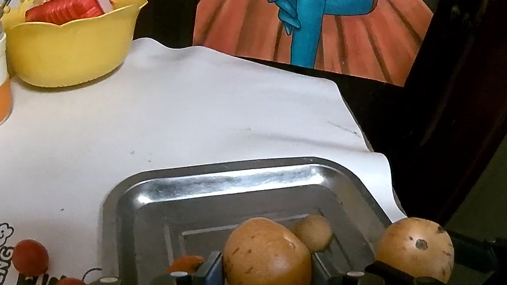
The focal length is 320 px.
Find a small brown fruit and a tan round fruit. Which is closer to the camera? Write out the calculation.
Small brown fruit: pixel (314, 231), depth ≈ 21.1 cm
Tan round fruit: pixel (267, 263), depth ≈ 13.5 cm
Depths: 13.5 < 21.1
Closer: tan round fruit
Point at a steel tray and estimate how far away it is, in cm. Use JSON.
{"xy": [220, 181], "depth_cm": 25.0}
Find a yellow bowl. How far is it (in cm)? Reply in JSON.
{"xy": [73, 48], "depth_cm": 27.8}
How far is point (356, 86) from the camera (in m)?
0.829
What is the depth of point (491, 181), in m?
0.651
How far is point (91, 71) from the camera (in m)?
0.323
